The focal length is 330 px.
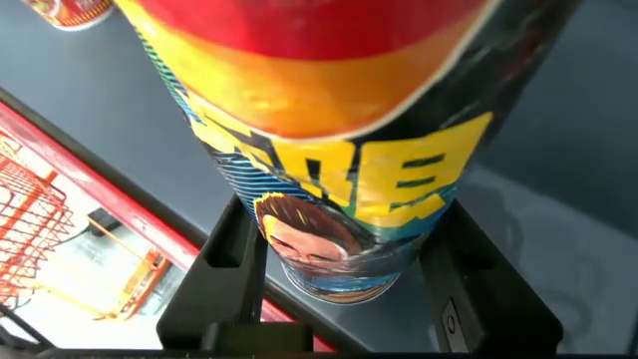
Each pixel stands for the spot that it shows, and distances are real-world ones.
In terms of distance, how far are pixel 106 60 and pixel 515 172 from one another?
33.6 centimetres

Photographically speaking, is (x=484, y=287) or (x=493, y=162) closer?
(x=484, y=287)

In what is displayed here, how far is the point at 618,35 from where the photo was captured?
0.23 metres

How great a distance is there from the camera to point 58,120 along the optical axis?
264 mm

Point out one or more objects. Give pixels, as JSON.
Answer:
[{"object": "chip canister", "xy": [329, 199]}]

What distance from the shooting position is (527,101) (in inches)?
8.57

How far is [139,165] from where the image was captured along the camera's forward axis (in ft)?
0.77

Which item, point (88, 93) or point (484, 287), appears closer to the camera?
point (484, 287)

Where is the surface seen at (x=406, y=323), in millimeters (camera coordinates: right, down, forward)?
(46, 76, 170)

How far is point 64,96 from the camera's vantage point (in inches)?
10.83

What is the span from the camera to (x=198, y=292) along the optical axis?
76 millimetres

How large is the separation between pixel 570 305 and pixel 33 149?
0.38m

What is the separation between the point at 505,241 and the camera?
182 millimetres

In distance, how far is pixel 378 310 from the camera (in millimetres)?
175

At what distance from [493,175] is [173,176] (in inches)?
8.27

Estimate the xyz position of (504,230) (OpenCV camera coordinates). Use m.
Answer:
(0.106, 0.030, 0.184)

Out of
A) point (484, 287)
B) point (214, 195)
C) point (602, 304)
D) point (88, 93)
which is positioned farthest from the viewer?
point (88, 93)

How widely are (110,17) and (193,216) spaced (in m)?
0.23
